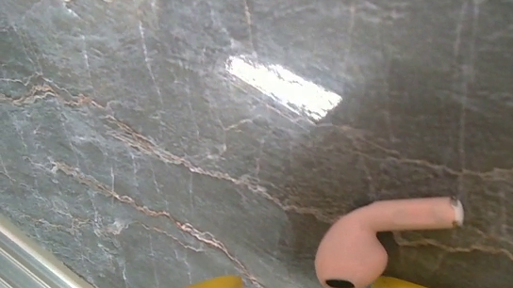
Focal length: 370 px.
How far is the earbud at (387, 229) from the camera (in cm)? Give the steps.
True size: about 2.9 cm
Edge pixels: (317, 276), (436, 197)
Size in the image = sqrt((436 - 317)^2 + (276 - 197)^2) = 143 px
Depth = focal length * true size / size in the image = 370 * 2.9 / 143 = 7.5 cm
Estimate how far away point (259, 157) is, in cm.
9.1
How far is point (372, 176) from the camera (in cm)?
8.0
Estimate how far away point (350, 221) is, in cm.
7.9
